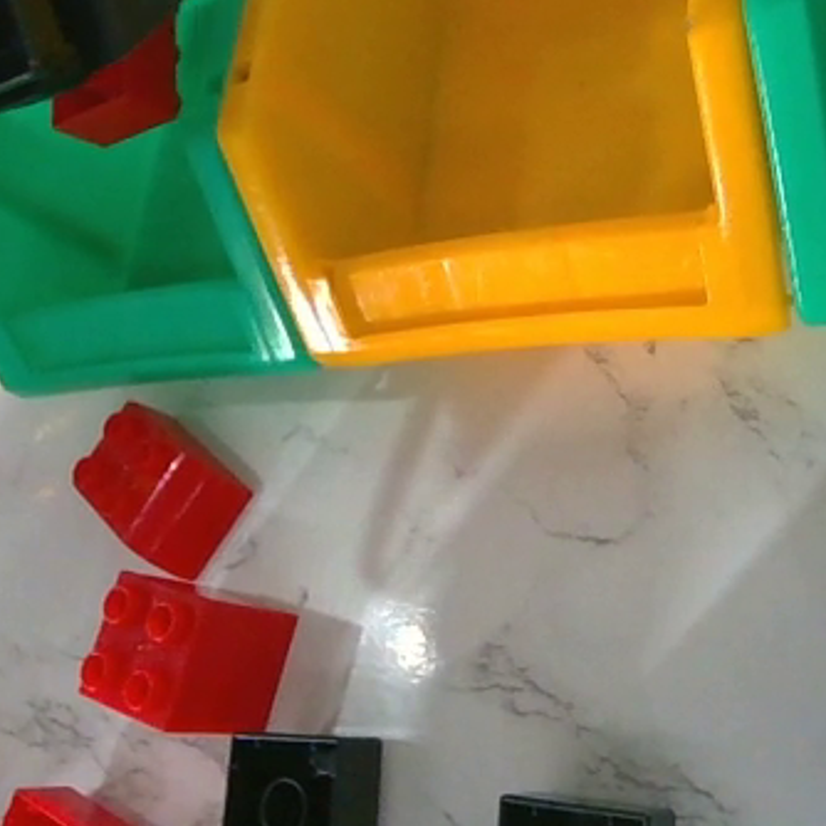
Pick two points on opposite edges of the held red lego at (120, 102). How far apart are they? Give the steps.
Physical size ~ 3.1 cm
Opposite edges: (73, 135), (177, 64)
Size in pixels = sqrt((177 - 73)**2 + (135 - 64)**2) = 126 px
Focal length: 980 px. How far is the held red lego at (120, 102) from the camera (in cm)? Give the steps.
Depth = focal length * physical size / size in pixels = 980 * 3.1 / 126 = 24.1 cm
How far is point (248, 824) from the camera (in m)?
0.22
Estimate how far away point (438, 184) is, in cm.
28.7
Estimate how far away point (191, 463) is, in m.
0.28
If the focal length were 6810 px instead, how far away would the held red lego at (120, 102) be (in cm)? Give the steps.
Depth = focal length * physical size / size in pixels = 6810 * 3.1 / 126 = 167.5 cm
